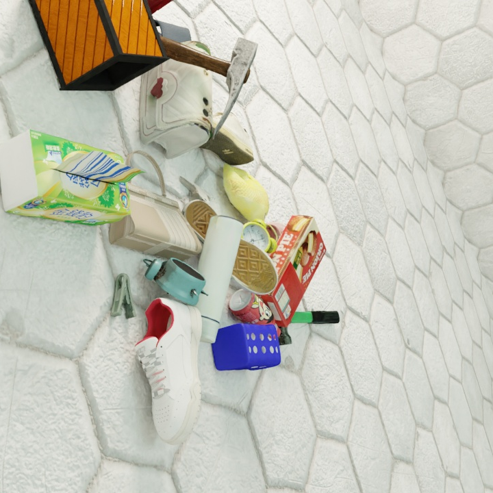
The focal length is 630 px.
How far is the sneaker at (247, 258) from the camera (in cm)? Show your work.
Edge pixels: (192, 199), (272, 289)
Actual size parallel to the image plane ≈ 23.9 cm
Apparent size = √((272 - 192)² + (289 - 199)²) = 120 px
Distance = focal length × actual size / apparent size = 630 × 23.9 / 120 = 125.5 cm
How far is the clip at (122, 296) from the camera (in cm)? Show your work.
Edge pixels: (126, 273), (126, 318)
Actual size parallel to the image plane ≈ 7.2 cm
Apparent size = 318 - 273 = 45 px
Distance = focal length × actual size / apparent size = 630 × 7.2 / 45 = 100.8 cm
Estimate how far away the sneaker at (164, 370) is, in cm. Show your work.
Edge pixels: (169, 299), (166, 443)
Actual size parallel to the image plane ≈ 23.0 cm
Apparent size = √((169 - 166)² + (443 - 299)²) = 144 px
Distance = focal length × actual size / apparent size = 630 × 23.0 / 144 = 100.6 cm
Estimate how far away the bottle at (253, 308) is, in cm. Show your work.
Edge pixels: (230, 297), (272, 323)
Actual size parallel to the image plane ≈ 10.3 cm
Apparent size = √((272 - 230)² + (323 - 297)²) = 49 px
Distance = focal length × actual size / apparent size = 630 × 10.3 / 49 = 132.4 cm
